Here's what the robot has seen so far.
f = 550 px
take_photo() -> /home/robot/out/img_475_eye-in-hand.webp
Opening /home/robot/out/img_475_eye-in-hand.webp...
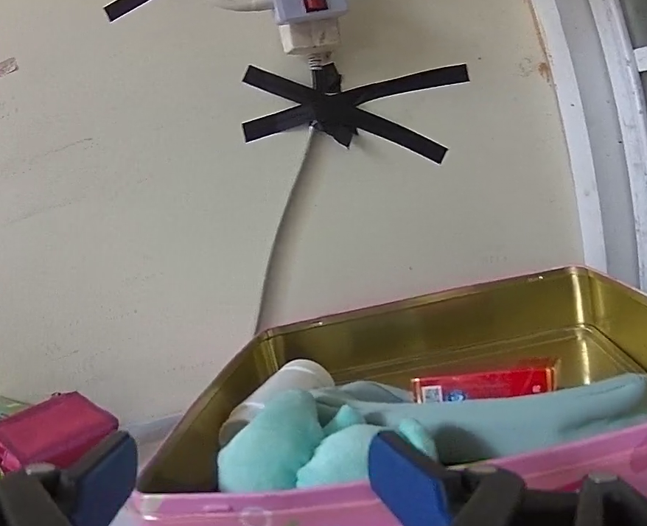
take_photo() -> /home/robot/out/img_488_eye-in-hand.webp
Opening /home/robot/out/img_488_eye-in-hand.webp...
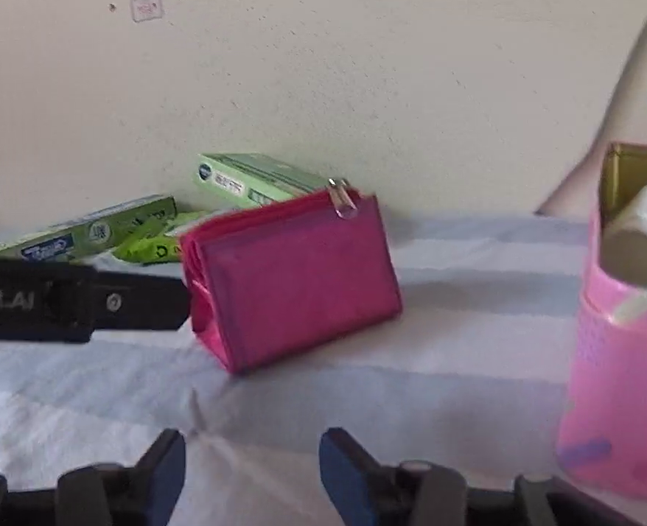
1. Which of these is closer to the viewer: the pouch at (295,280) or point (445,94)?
the pouch at (295,280)
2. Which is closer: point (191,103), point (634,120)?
point (634,120)
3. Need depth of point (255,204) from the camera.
40.5 cm
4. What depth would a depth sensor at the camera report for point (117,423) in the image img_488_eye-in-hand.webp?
22.2 cm
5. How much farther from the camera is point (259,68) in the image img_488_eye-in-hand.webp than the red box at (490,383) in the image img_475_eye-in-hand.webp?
15.9 cm
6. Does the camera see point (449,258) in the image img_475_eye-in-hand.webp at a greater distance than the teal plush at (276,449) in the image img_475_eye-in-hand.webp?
yes
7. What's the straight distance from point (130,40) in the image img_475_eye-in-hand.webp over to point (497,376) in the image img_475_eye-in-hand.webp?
43.7 cm
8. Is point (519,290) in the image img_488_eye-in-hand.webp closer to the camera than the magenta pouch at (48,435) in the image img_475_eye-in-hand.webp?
yes
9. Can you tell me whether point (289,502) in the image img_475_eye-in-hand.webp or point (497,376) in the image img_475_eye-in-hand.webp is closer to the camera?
point (289,502) in the image img_475_eye-in-hand.webp
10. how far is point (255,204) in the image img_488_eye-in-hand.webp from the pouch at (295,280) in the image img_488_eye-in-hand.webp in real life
16.6 cm
